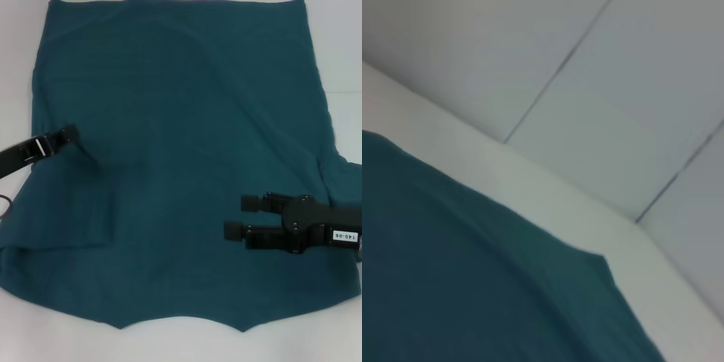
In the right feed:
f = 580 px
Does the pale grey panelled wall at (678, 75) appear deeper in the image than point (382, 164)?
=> yes
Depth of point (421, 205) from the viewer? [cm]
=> Approximately 55.9 cm.
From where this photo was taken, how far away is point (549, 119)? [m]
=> Looks like 1.030 m.
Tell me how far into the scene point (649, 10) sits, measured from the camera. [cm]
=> Its depth is about 100.2 cm.
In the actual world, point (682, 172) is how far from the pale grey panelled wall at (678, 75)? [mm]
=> Estimated: 214 mm.
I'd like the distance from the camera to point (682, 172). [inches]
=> The camera is 47.5 in from point (682, 172).
